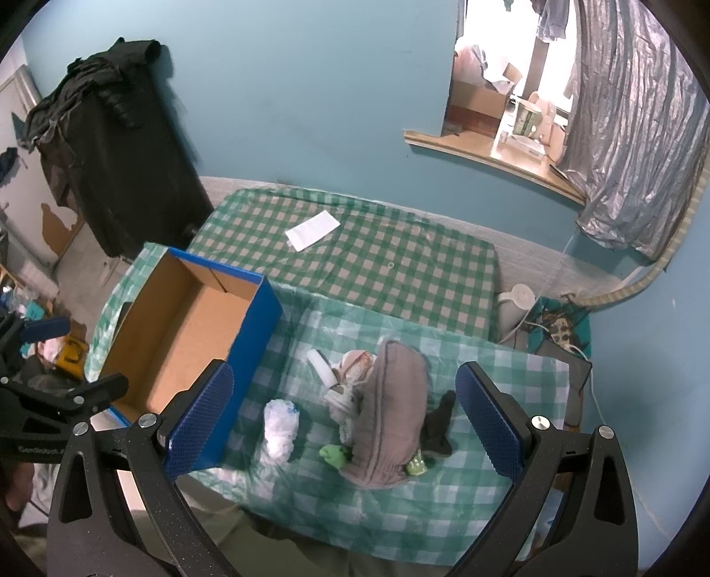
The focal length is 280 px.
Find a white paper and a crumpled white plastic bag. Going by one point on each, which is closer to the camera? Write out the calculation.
White paper: at (310, 230), depth ≈ 100.6 cm
Crumpled white plastic bag: at (280, 426), depth ≈ 33.5 cm
Compare the depths: 33.5 < 100.6
Closer to the camera: crumpled white plastic bag
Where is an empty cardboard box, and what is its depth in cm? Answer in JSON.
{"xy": [177, 337], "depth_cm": 45.0}
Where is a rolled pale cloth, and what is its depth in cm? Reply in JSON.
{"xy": [355, 365], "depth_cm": 39.1}
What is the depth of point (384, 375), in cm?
34.5
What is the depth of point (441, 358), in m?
0.418
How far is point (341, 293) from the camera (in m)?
0.860
